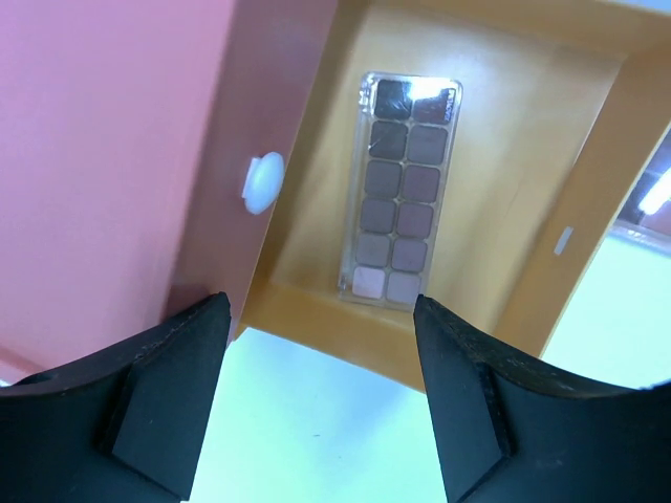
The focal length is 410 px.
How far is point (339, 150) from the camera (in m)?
0.240
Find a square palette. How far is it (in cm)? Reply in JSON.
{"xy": [406, 112], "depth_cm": 22.5}
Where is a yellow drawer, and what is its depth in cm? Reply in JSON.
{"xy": [564, 117], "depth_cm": 21.1}
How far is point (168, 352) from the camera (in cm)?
9.9
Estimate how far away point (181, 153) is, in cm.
10.8
